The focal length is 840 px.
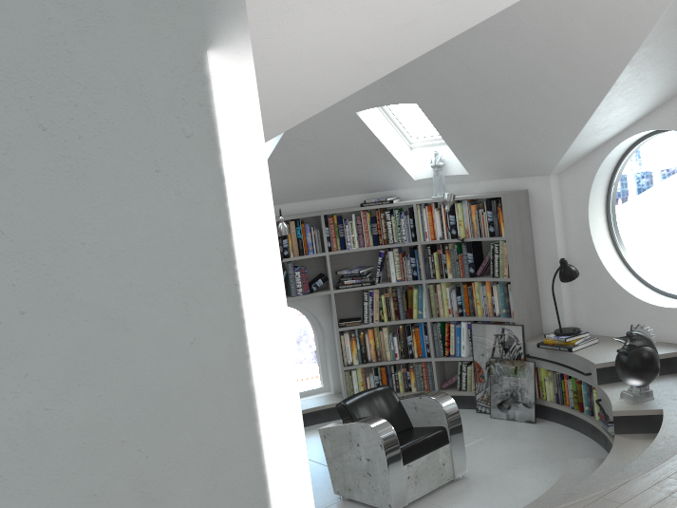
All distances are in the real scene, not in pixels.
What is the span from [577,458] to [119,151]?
5.14 metres

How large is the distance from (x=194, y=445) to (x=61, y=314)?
0.57 meters

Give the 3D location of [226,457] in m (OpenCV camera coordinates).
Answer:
(-0.34, 0.62, 2.62)

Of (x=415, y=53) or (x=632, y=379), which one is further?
(x=632, y=379)

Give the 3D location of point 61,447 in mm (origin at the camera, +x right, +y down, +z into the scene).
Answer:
(-744, 521, 2333)

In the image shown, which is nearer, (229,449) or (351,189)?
(229,449)

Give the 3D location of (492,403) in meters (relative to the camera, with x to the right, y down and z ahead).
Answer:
(1.42, 1.38, 7.73)

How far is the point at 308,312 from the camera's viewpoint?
8693mm

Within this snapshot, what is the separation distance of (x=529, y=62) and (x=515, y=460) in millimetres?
3114

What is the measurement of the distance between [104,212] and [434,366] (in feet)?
20.1

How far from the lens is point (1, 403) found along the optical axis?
2244 millimetres

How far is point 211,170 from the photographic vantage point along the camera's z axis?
2578 millimetres

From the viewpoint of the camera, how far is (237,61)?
8.61ft

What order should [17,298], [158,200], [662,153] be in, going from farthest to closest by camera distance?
1. [662,153]
2. [158,200]
3. [17,298]

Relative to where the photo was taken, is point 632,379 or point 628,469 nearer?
point 628,469

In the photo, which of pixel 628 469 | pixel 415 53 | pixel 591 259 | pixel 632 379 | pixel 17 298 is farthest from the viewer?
pixel 591 259

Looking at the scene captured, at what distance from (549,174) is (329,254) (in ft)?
7.35

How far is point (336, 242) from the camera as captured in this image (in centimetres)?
830

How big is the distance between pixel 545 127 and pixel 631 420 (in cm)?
233

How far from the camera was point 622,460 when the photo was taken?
546cm

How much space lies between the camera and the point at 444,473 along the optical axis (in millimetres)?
6295

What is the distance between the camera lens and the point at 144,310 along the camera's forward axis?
2462mm

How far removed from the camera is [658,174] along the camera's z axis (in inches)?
1395
